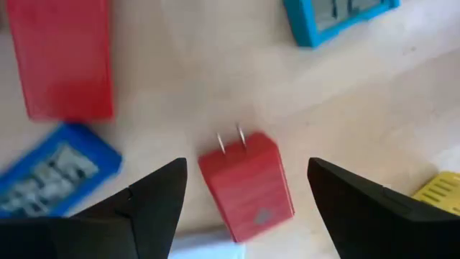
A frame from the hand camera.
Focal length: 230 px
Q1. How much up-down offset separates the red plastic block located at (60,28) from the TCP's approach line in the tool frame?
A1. 61 millimeters up

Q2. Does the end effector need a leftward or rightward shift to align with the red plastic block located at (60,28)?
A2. Left

